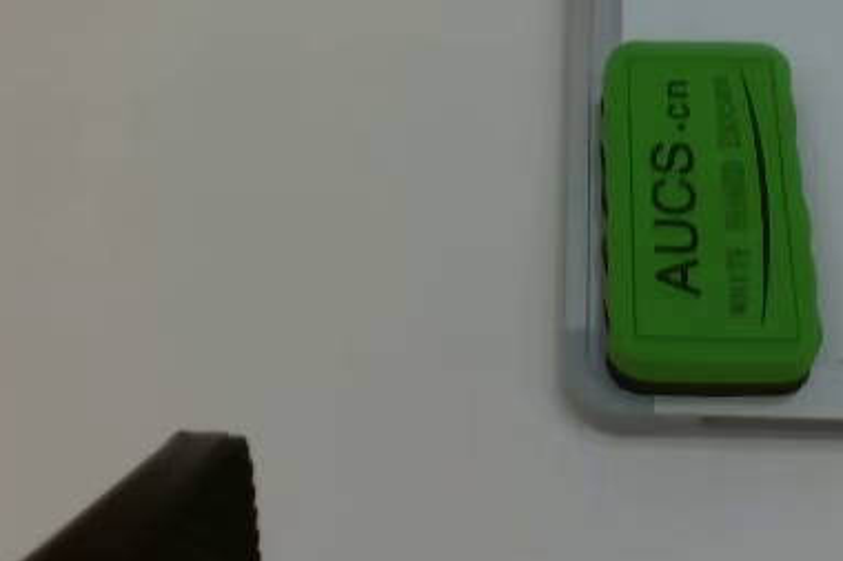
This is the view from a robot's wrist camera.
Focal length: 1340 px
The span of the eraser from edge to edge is 58 mm.
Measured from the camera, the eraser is 371 mm away.
